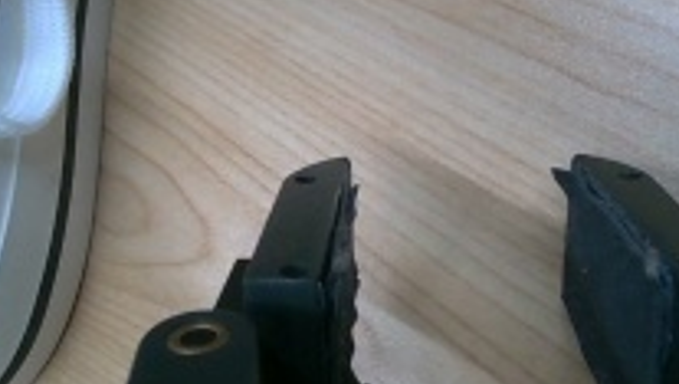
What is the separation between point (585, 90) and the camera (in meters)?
0.112

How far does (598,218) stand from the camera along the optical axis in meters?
0.078

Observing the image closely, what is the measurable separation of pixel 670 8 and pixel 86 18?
0.337 feet

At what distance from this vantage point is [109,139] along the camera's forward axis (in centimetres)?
14.1

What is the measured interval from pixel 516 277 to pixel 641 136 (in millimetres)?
30

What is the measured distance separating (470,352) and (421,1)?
6.0 centimetres

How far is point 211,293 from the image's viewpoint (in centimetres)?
13.0

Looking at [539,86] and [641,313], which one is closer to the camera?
[641,313]

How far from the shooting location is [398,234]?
12.0 cm

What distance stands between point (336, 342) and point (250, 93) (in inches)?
2.70

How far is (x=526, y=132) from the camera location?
0.114 metres

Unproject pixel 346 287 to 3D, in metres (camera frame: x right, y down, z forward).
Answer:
(0.001, 0.011, 0.081)

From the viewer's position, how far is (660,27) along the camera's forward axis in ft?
0.356

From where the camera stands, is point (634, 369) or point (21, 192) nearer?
point (634, 369)

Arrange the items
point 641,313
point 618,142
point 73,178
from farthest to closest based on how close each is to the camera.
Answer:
point 73,178 → point 618,142 → point 641,313

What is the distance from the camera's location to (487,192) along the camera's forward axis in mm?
115

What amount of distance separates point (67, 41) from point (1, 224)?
1.18 inches

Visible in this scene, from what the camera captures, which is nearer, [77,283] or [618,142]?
[618,142]

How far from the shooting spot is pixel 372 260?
12.1cm

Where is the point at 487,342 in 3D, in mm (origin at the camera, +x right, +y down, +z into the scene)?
(24, 24, 113)

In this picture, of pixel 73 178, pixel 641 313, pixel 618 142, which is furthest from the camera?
pixel 73 178

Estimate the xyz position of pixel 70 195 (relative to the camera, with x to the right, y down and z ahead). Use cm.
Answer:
(-4.6, 0.0, 12.9)

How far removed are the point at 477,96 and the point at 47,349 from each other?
3.45 inches
